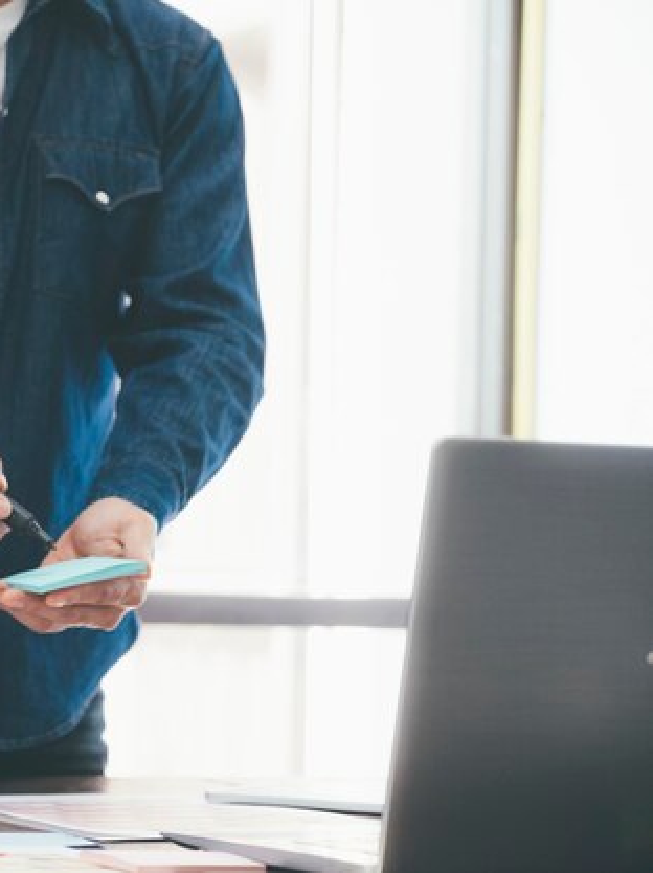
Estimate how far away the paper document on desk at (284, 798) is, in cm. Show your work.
Edges: (205, 791), (384, 808)
Real size ≈ 11.1 cm
Apparent size = √((384 - 205)² + (808 - 791)²) = 180 px
Focal length ≈ 3330 px
Depth = focal length · real size / apparent size = 3330 · 11.1 / 180 = 205.3 cm
